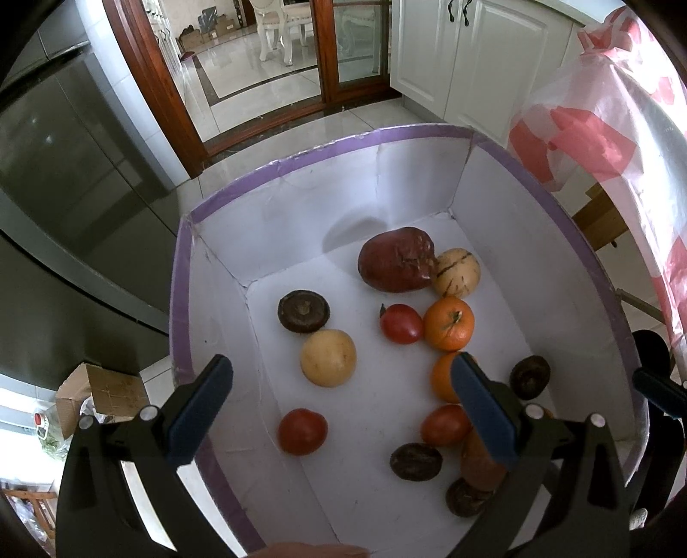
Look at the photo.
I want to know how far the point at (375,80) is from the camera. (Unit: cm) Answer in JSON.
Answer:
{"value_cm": 110.6}
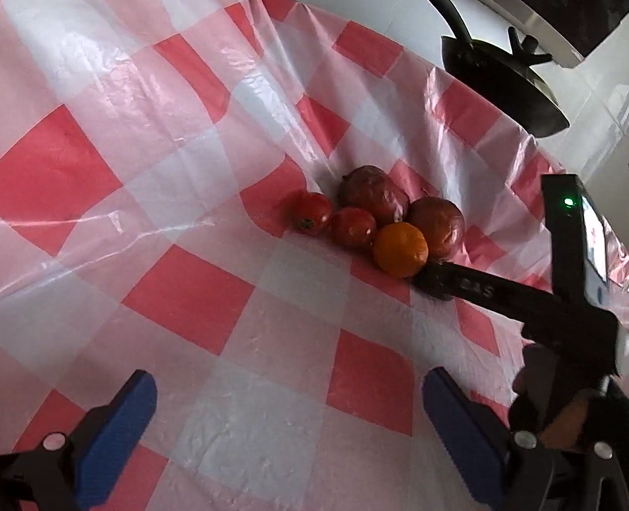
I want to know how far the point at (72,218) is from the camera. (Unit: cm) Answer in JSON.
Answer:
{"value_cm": 12.4}
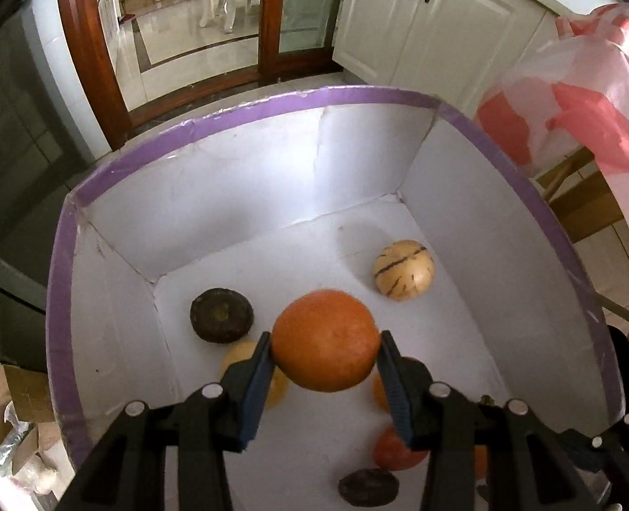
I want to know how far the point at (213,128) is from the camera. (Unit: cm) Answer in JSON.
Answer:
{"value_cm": 12.4}
